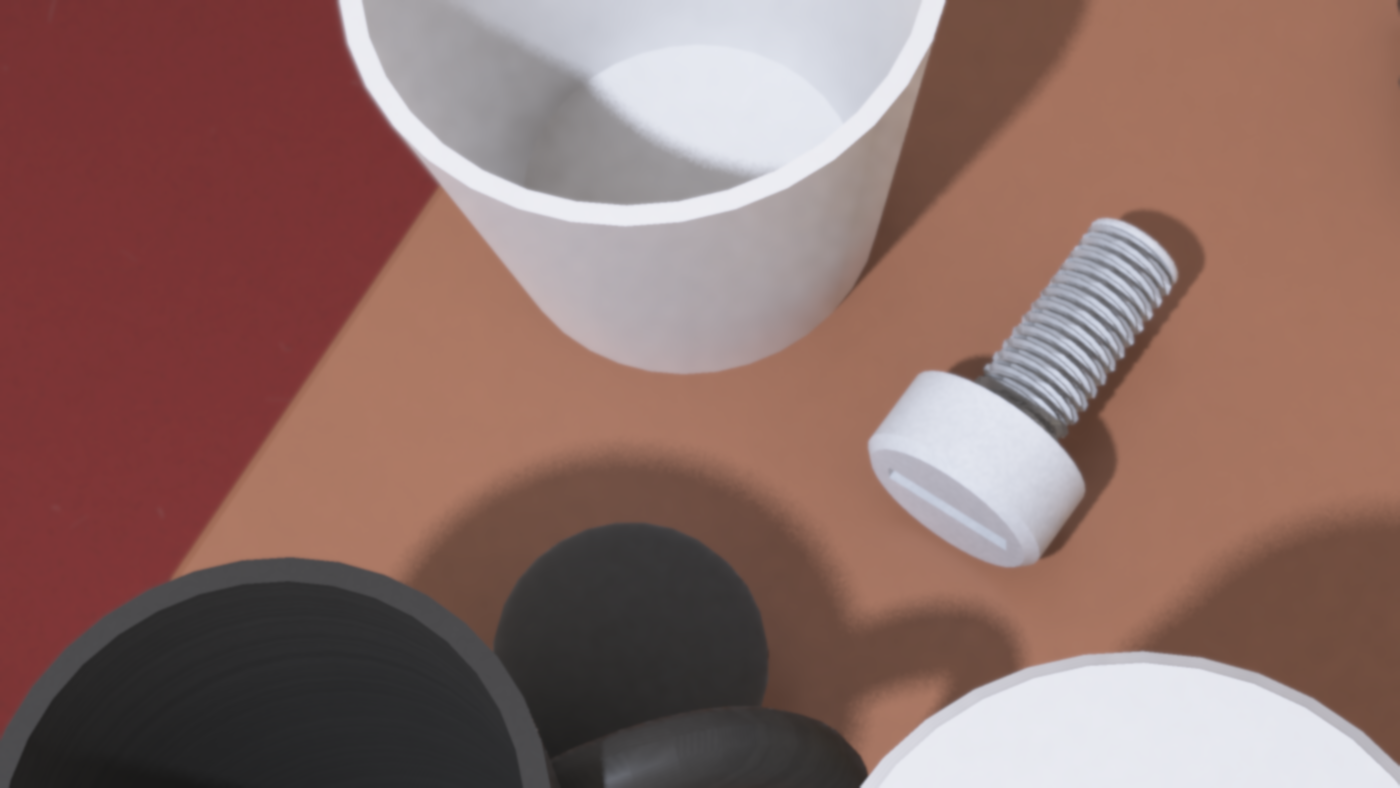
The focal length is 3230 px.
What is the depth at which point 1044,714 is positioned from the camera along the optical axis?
34.1 centimetres

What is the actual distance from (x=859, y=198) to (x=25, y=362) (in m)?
1.056

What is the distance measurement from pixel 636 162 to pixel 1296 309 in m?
0.106

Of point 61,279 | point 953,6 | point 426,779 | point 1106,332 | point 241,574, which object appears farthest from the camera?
point 61,279

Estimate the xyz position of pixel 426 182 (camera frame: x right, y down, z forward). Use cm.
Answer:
(-12.6, -9.7, 148.4)

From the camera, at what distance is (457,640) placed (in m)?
0.369

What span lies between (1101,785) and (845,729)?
0.471 ft

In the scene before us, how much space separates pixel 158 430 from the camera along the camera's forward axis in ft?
4.739

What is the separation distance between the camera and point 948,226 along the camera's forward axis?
0.511 m

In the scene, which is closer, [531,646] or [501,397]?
[531,646]

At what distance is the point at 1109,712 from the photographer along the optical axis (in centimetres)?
34.0

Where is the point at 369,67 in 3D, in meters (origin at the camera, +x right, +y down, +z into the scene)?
(-0.045, -0.045, 0.444)

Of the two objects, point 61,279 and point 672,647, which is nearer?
point 672,647

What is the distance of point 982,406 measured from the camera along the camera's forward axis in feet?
1.526

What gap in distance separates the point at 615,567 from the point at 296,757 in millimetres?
53

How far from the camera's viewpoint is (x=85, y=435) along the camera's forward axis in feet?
4.747

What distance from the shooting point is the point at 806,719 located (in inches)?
15.39
